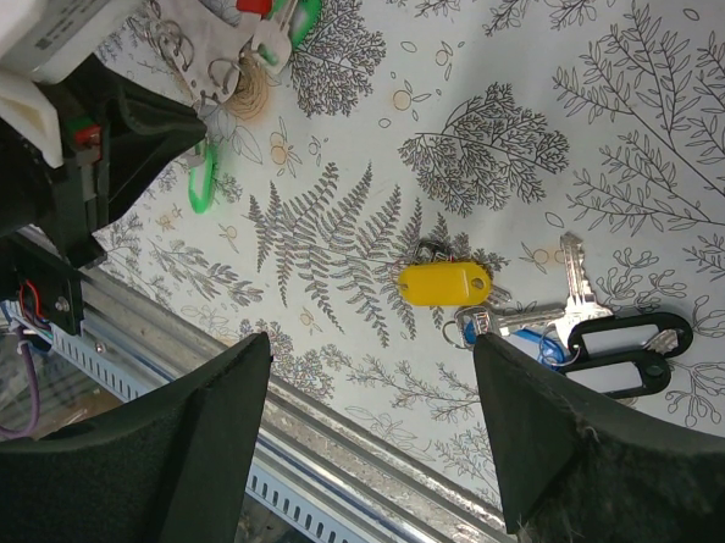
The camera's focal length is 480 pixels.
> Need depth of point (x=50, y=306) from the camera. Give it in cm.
44.8
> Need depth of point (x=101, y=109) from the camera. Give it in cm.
15.9
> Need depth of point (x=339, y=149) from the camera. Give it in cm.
24.7
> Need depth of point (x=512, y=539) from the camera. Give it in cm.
27.1
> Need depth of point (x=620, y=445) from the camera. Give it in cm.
6.2
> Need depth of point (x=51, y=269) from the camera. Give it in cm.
42.2
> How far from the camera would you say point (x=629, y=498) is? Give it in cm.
5.9
